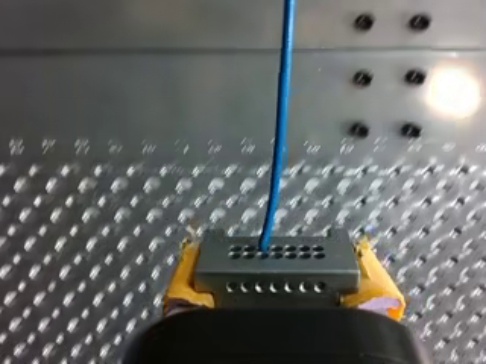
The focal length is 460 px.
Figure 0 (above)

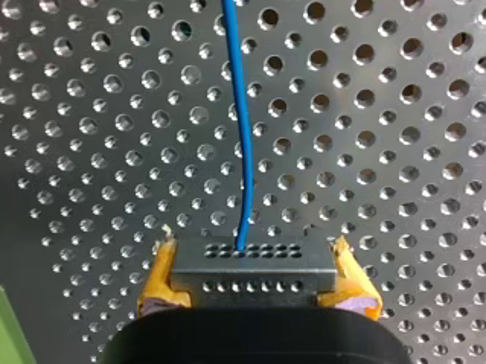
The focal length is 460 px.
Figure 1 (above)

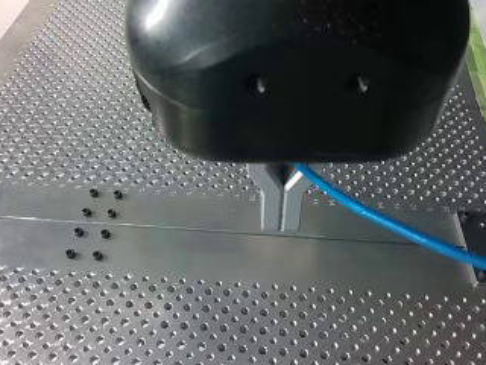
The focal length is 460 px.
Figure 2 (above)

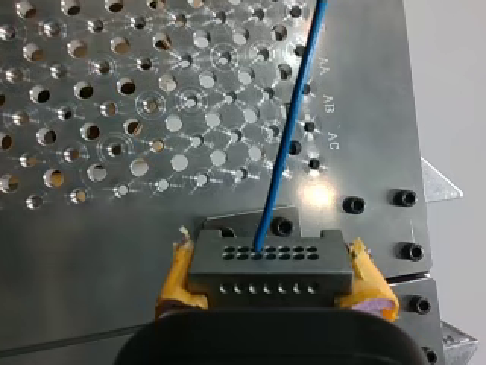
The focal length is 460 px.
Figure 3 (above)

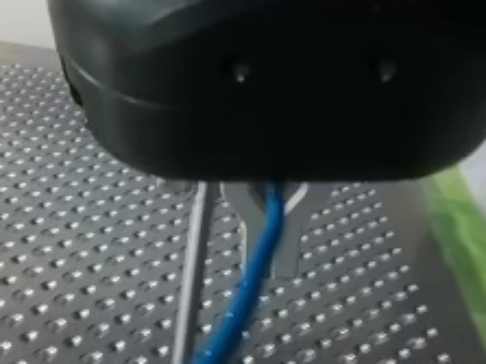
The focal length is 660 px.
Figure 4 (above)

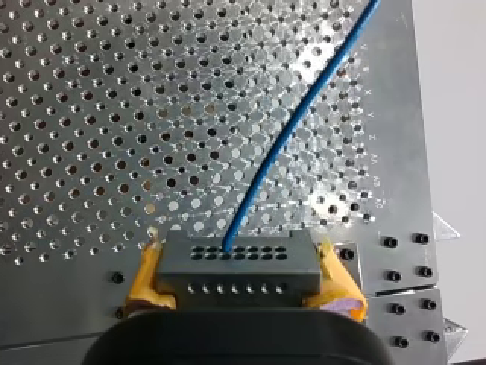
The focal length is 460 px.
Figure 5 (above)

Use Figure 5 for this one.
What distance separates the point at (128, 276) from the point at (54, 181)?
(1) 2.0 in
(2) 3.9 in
2

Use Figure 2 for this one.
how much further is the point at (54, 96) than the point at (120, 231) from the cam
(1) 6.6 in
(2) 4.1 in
1

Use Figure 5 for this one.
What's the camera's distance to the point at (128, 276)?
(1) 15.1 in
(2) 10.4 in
1

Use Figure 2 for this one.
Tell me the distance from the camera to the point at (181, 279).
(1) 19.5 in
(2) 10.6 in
1

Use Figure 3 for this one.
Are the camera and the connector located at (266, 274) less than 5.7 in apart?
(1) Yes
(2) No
1

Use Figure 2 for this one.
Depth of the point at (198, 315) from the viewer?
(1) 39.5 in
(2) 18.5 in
2

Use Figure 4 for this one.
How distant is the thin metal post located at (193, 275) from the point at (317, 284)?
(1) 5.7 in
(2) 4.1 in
1

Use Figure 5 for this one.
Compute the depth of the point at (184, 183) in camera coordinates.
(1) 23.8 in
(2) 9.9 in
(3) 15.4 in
3

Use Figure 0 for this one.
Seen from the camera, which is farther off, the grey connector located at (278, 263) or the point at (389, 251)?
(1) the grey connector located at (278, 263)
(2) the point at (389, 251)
2

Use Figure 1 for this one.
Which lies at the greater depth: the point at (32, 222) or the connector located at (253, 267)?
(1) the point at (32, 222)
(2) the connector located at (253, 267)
1

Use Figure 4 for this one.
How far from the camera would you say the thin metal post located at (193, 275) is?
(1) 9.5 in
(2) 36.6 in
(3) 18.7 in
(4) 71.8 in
1

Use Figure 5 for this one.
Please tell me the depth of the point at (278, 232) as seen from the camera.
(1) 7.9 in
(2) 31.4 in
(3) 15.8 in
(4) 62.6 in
3

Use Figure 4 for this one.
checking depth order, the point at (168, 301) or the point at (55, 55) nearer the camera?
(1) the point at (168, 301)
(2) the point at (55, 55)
1

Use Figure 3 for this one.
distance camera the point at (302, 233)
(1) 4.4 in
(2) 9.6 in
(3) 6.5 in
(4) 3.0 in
2

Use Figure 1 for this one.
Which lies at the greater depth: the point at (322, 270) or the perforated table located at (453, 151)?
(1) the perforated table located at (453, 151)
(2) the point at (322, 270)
1

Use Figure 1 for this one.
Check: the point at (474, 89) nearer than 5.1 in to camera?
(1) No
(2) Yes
1

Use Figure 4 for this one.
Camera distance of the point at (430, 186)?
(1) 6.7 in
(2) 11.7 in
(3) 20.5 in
3

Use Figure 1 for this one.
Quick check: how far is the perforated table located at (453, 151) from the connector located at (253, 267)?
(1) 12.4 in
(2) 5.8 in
2

